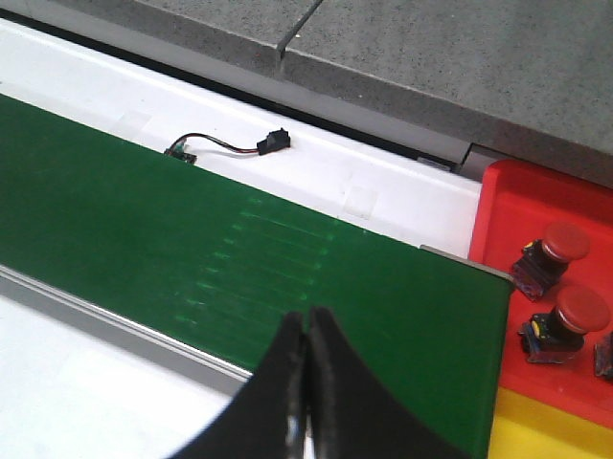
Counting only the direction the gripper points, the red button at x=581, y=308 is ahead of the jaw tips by 213 mm.
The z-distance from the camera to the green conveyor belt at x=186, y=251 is 368 mm.
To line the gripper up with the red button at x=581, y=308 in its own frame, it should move 203 mm to the right and 117 mm down.
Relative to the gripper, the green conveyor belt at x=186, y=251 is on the left.
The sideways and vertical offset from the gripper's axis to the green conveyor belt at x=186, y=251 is 96 mm to the left and 82 mm down.
